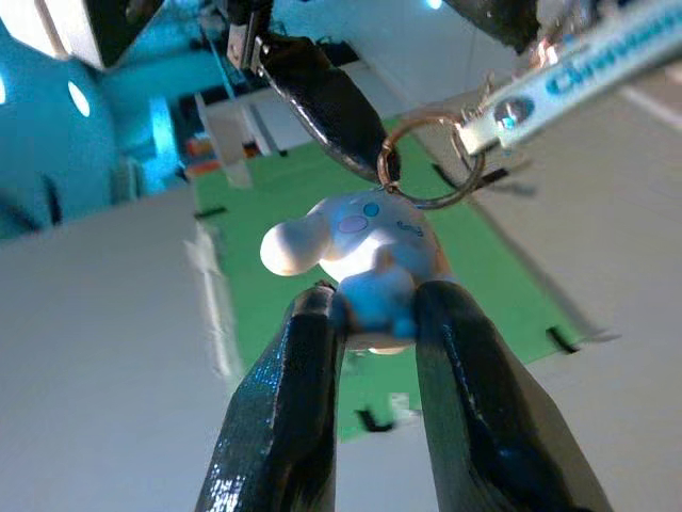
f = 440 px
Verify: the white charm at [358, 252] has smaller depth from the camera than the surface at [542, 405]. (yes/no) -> No.
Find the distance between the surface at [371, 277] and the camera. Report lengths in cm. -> 9.8 centimetres from the camera.
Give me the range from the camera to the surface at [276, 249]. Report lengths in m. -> Its depth is about 0.116 metres.
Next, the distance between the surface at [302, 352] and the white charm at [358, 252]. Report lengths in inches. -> 1.8 inches or so.
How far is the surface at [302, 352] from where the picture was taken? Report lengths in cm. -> The camera is 7.0 centimetres from the surface at [302, 352].
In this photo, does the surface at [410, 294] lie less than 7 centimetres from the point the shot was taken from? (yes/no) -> No.
